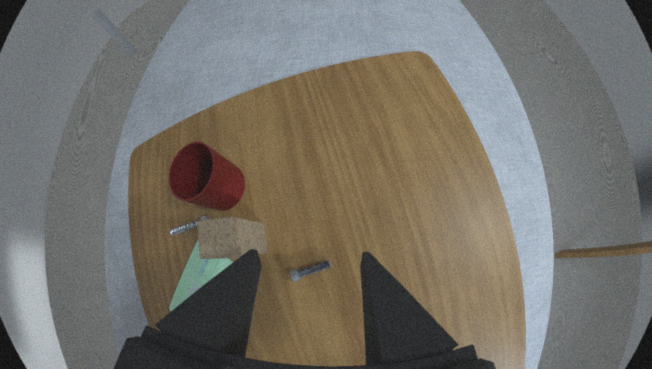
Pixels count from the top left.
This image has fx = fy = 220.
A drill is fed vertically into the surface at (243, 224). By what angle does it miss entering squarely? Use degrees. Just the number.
90
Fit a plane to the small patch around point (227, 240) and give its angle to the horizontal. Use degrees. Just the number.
0
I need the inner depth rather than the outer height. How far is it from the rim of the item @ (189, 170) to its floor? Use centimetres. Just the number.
4.0
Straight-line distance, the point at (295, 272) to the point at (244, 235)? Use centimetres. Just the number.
4.4
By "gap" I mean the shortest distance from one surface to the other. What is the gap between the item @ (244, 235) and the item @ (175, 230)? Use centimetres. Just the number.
2.2
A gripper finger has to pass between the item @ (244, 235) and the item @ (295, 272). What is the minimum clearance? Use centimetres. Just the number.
2.2
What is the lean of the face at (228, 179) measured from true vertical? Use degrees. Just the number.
0
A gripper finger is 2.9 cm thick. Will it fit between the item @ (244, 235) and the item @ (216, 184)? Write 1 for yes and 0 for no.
0
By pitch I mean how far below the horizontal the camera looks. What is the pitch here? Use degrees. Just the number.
75
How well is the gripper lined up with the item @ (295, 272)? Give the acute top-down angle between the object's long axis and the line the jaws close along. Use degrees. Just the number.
20
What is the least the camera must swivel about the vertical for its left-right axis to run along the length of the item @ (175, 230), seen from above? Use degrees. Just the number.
18
